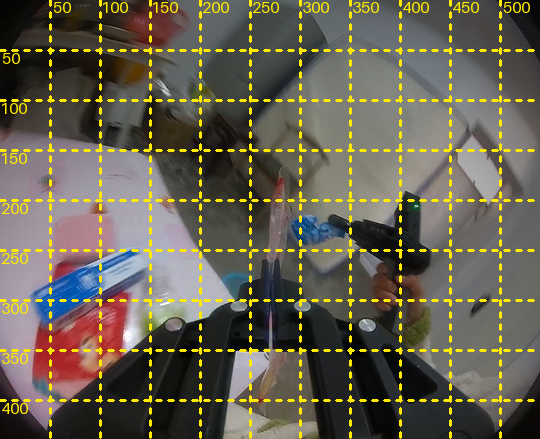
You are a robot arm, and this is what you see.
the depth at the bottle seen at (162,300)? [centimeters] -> Its depth is about 27.7 cm.
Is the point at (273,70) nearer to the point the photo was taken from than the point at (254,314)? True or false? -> false
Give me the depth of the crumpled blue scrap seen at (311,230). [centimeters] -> The crumpled blue scrap seen at (311,230) sits about 30.7 cm away.
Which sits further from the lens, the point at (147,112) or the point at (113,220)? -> the point at (147,112)
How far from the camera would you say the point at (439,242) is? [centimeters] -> The depth is 201.8 cm.
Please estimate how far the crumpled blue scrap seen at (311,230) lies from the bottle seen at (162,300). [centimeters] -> Roughly 26.1 cm in a straight line.
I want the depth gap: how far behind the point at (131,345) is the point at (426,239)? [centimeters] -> My estimate is 193.4 cm.
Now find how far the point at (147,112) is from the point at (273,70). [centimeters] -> Just about 115.8 cm.
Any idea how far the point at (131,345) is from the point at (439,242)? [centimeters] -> I'd say 301.0 cm.
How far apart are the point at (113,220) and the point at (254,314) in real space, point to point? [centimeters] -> That's roughly 36.4 cm.
